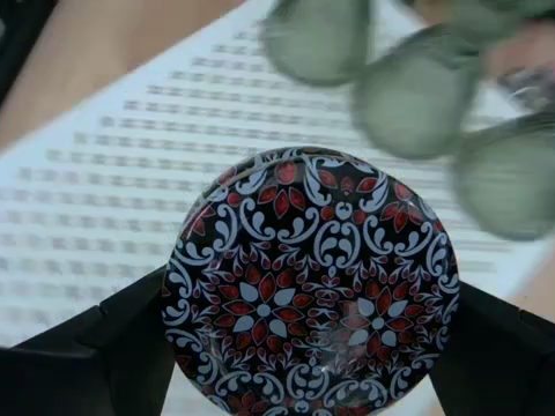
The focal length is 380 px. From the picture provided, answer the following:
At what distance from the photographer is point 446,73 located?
181 millimetres

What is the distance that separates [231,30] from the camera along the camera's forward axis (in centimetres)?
22.7

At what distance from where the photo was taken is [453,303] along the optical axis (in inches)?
3.16

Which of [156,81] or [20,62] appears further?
[20,62]

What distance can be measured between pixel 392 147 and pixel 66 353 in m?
0.191

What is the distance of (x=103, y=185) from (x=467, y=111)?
0.194 meters

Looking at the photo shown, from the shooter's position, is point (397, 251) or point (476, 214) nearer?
point (397, 251)

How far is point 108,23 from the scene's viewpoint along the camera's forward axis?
0.406 meters

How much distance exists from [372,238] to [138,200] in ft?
0.459

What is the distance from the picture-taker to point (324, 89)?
0.222 meters

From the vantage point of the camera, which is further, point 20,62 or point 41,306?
point 20,62

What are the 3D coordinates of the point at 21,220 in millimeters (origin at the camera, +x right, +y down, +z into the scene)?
(-123, 6, 173)

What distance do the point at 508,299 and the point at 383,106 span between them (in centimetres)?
11.8

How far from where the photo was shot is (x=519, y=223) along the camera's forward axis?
198mm

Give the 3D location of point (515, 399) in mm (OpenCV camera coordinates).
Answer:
(40, 32, 65)

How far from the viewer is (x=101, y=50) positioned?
39.4cm

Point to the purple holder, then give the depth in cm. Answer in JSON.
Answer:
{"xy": [309, 281], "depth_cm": 7.7}

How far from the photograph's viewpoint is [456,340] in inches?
3.15
